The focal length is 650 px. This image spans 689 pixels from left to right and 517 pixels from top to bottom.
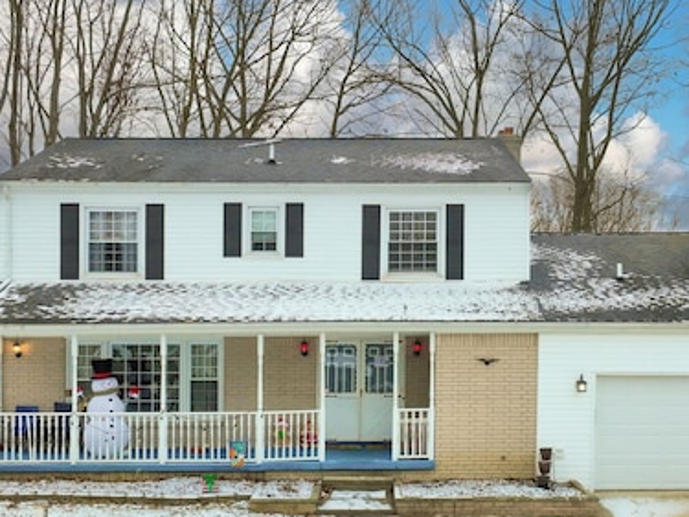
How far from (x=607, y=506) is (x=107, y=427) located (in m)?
8.03

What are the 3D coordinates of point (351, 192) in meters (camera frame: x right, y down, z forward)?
(0.17, -1.20, 11.97)

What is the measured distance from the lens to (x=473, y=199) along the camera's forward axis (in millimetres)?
11709

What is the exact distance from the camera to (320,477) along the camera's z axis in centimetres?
1033

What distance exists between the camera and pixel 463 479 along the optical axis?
33.4 ft

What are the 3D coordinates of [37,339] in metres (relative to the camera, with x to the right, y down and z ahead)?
(-5.37, 1.46, 12.17)

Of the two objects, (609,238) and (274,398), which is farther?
(609,238)

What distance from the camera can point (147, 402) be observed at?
11958 millimetres

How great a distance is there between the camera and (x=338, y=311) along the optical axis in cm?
1070

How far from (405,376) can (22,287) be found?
22.8 feet

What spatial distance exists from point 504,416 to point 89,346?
7.40 meters

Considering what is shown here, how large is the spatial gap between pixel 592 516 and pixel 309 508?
404 centimetres

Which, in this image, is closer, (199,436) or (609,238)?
(199,436)

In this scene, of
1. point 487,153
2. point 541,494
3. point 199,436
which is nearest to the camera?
point 541,494

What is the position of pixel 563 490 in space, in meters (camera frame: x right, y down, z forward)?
(3.36, 3.56, 9.43)

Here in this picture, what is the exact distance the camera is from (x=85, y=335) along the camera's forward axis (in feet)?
37.6

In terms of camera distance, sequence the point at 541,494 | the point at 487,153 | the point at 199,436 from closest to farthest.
the point at 541,494, the point at 199,436, the point at 487,153

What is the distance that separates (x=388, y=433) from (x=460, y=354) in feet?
7.45

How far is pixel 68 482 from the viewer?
10.6 metres

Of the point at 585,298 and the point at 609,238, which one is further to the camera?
the point at 609,238

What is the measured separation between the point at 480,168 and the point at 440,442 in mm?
5243

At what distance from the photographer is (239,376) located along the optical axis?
11873mm

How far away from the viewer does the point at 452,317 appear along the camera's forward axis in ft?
33.7
